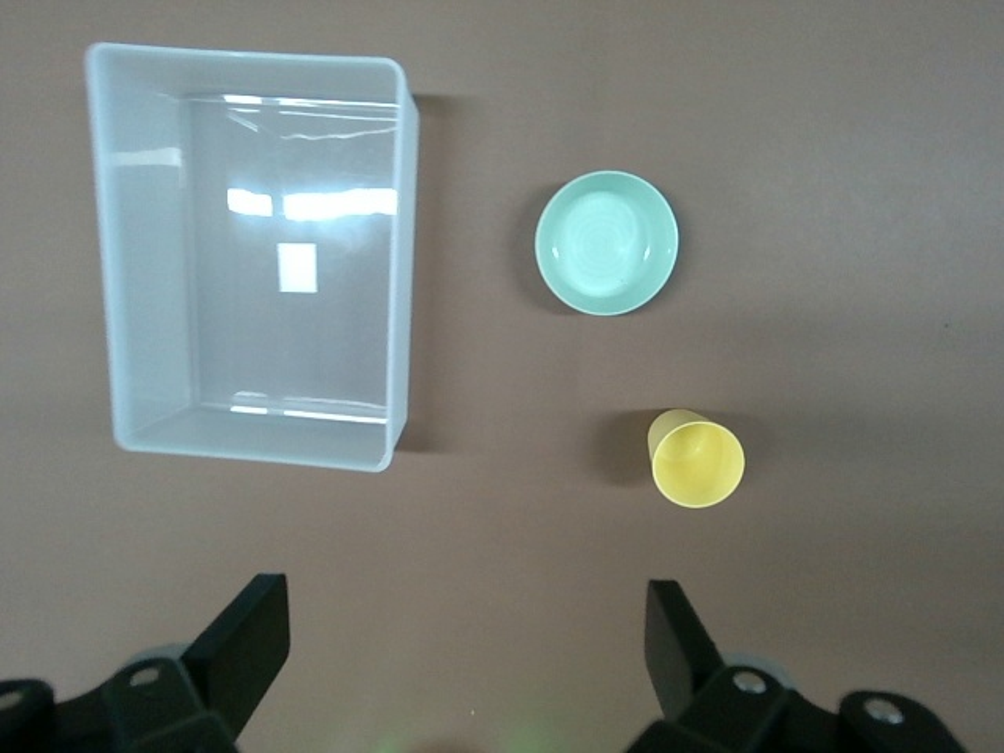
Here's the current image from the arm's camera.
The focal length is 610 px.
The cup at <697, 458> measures 0.09 meters across.
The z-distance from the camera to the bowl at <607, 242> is 0.56 meters.
